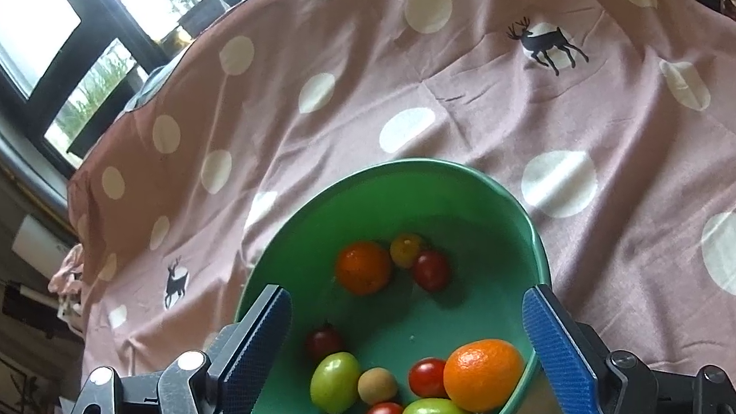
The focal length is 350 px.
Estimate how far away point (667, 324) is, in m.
0.167
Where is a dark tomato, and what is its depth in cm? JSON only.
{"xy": [324, 342], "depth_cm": 24.5}
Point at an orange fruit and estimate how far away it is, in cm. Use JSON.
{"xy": [362, 265], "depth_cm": 25.6}
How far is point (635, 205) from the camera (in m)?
0.228
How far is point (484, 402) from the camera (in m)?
0.164
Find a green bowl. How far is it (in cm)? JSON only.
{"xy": [463, 213], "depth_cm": 24.9}
